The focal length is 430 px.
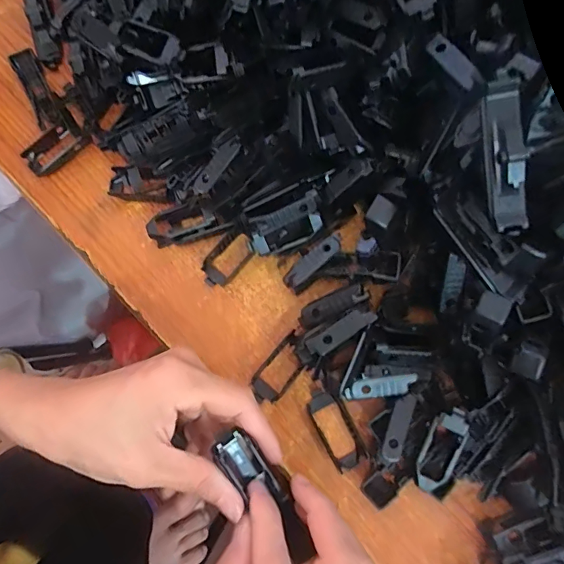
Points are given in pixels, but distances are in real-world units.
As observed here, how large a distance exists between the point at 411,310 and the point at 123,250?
7.90 inches

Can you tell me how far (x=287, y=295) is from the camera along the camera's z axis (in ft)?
0.985

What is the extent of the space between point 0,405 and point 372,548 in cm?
22.8

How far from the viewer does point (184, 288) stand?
301 millimetres

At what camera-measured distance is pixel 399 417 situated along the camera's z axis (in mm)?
264

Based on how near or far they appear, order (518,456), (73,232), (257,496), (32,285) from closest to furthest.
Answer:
(257,496) → (518,456) → (73,232) → (32,285)

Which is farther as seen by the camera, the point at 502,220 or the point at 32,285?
the point at 32,285

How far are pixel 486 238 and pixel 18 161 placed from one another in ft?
1.059

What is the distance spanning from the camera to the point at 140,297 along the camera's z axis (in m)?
0.297

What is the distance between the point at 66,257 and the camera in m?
0.743

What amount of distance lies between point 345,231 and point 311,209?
0.145 feet

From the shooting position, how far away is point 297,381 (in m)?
0.285

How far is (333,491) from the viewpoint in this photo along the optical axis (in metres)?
0.272

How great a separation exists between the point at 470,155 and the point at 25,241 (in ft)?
2.345

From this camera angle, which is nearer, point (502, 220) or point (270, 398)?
point (502, 220)

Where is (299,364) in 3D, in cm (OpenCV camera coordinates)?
(1.2, 5.4, 28.5)

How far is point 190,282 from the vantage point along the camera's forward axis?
301 millimetres

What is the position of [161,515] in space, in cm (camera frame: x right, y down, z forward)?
(-11.8, 22.9, 42.8)

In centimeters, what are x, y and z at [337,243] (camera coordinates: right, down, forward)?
(3.7, -2.5, 28.7)

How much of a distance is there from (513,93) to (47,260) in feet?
2.395

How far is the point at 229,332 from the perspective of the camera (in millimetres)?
294

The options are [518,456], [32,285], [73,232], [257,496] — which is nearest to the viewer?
[257,496]

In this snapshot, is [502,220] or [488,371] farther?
[488,371]
